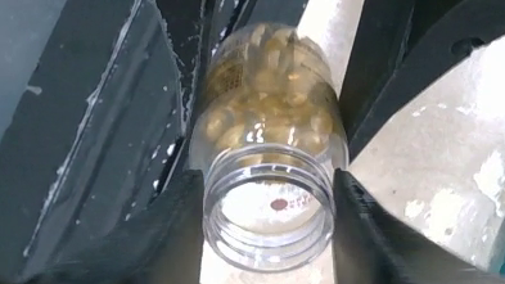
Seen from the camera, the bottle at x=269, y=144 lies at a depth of 14 centimeters.
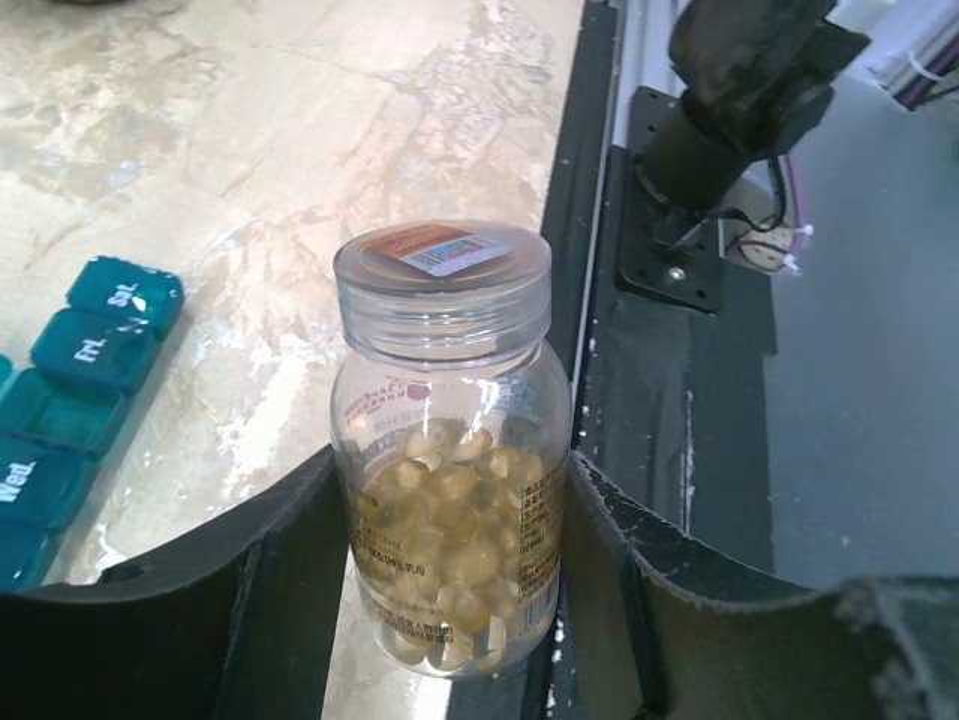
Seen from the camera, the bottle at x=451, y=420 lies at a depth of 10 centimeters.
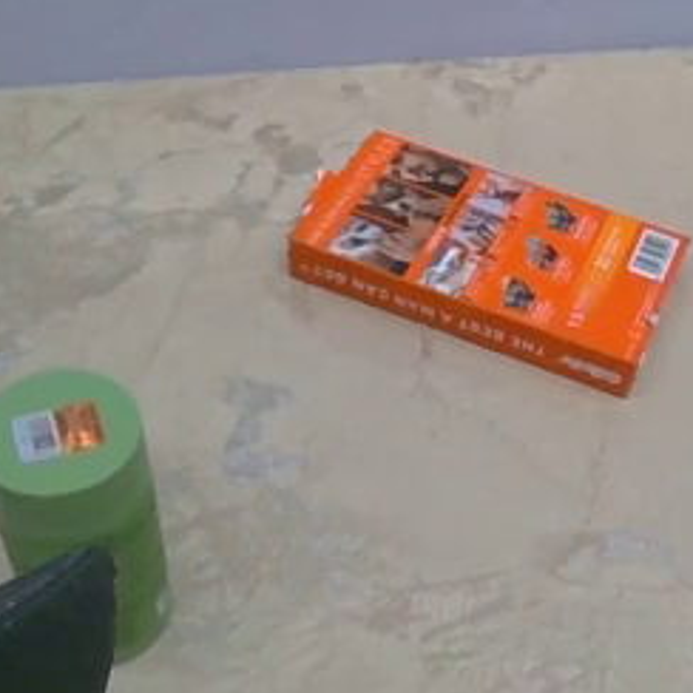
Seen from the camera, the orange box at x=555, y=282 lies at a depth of 52 centimeters.
